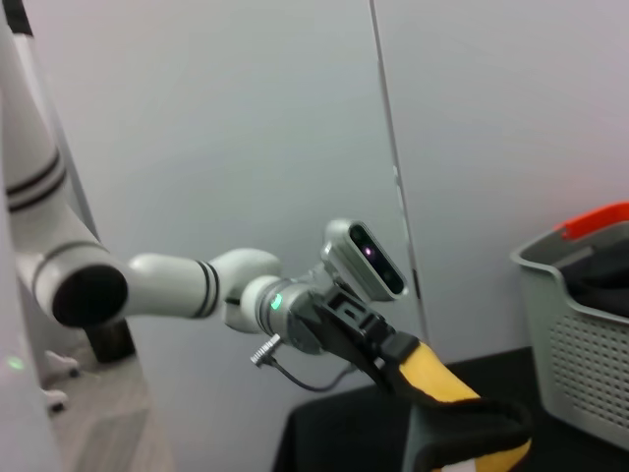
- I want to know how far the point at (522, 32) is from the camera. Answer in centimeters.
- About 73.5 centimeters.
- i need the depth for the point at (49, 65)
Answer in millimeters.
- Somewhere near 720 millimeters.
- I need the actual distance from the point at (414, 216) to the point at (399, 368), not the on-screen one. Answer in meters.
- ~0.340 meters
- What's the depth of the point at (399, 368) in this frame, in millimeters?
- Roughly 479 millimeters.
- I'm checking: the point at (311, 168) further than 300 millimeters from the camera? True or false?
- true
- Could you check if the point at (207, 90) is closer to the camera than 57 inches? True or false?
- true
